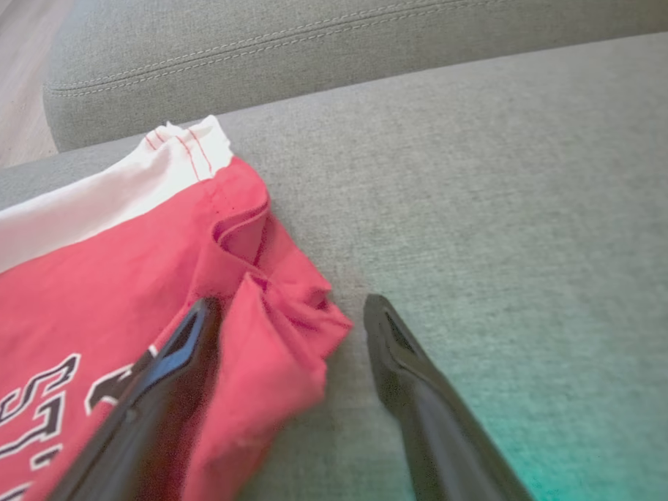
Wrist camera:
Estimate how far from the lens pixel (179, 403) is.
Roughly 0.073 meters.
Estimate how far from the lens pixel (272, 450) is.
Roughly 0.080 meters.
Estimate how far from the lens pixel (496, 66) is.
Roughly 0.175 meters.
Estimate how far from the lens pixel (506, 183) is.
Roughly 0.125 meters.
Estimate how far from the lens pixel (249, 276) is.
Roughly 0.101 meters.
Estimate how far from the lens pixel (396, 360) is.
Roughly 0.080 meters.
